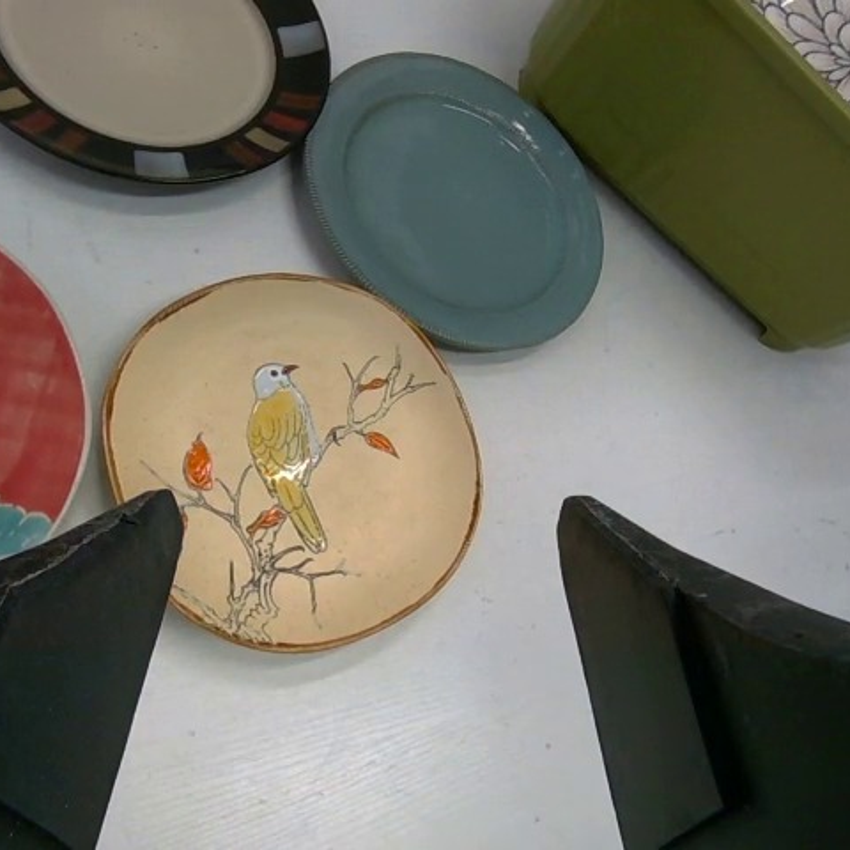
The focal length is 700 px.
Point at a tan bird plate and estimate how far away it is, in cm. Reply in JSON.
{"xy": [303, 424], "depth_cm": 37.5}
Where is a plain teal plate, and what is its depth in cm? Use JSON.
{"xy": [457, 204], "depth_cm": 46.4}
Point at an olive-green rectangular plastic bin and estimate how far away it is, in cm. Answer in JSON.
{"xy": [689, 101], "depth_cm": 43.2}
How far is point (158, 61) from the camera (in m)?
0.405
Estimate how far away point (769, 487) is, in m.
0.512
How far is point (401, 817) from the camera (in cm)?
34.5
